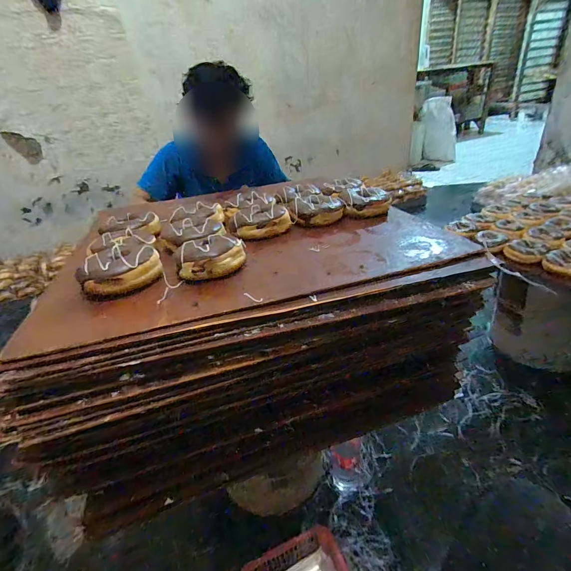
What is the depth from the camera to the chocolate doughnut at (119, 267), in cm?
42.6
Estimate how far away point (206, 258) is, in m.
0.429
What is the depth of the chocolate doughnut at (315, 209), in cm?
57.8
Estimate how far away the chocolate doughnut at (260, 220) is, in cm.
56.2
